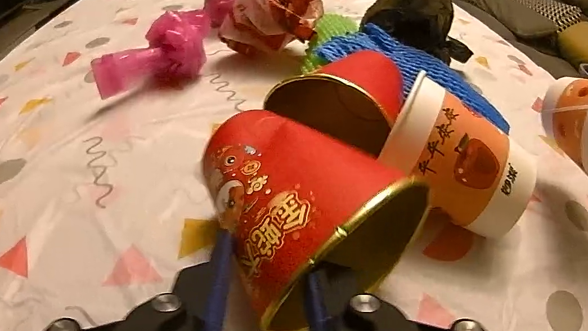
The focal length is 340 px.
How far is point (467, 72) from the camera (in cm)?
33.3
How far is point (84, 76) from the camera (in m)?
0.300
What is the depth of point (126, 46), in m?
0.352
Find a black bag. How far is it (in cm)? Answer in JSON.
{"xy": [418, 16], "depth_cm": 28.5}
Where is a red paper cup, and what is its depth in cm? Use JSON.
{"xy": [303, 199], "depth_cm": 10.7}
